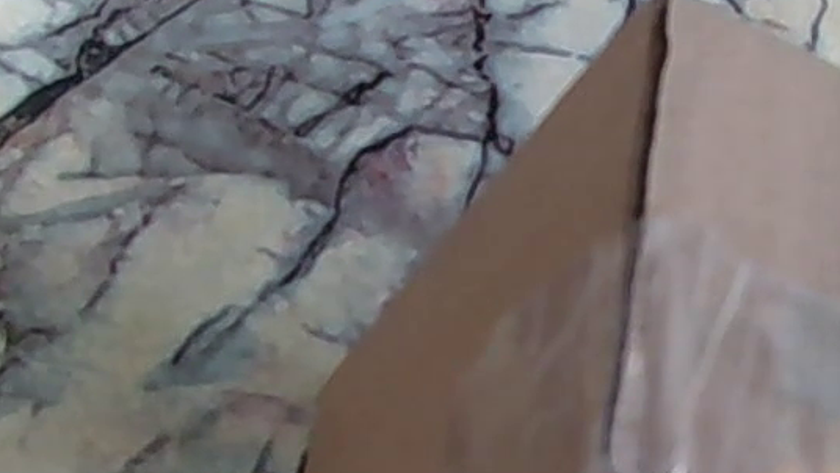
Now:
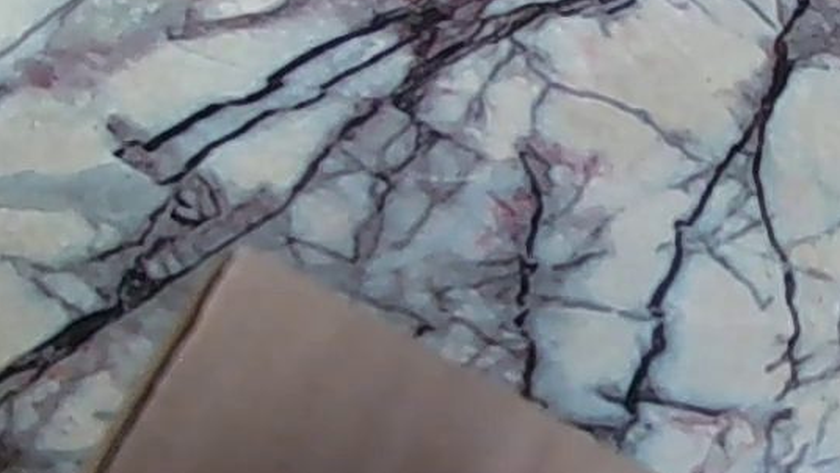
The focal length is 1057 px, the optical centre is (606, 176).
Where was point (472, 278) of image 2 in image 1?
[427, 27]
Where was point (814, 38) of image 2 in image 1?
out of view
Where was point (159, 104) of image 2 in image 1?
out of view
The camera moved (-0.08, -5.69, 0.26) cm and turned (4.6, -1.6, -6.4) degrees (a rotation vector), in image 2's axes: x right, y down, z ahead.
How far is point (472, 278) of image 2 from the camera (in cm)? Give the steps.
Match in image 1: (427, 27)
Lens distortion: small
With the camera's turn undone = (427, 27) rotated by (-4.6, 1.6, 6.4) degrees = (471, 96)
Parallax in y = 96 - 278 = -182 px
Pixels from centre = 96 - 176 = -80 px
Depth = (focal length * move down - pixels from centre * move ahead) / parallax = (1057 * (-5.69) - (-80) * 0.26) / (-182) = (-6014.33 - (-20.8)) / (-182) = -5993.53 / (-182) = 32.9 cm
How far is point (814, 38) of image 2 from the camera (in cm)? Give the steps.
Match in image 1: out of view, so can't triangulate
Depth by eye ≈ 48.3 cm
